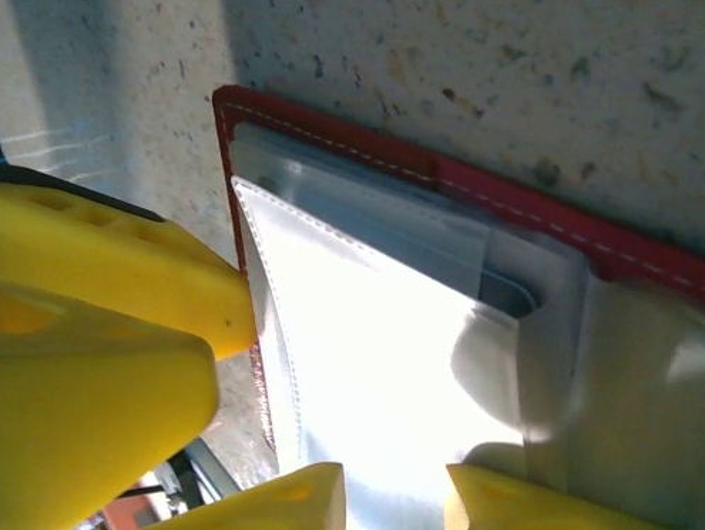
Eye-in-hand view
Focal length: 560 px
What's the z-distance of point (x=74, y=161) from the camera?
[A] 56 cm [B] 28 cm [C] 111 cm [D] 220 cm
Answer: B
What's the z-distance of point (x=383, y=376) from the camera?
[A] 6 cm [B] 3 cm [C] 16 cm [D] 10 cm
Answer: D
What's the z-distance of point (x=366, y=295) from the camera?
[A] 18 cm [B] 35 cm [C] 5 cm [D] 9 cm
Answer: D
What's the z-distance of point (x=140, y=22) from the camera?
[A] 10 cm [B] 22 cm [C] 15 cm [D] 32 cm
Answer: C
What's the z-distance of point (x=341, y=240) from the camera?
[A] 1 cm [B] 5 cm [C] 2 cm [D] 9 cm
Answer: D
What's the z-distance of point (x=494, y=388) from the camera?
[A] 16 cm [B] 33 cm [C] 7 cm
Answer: C
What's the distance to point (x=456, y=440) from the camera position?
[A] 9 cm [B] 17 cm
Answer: A
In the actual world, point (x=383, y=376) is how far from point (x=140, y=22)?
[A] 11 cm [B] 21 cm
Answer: A
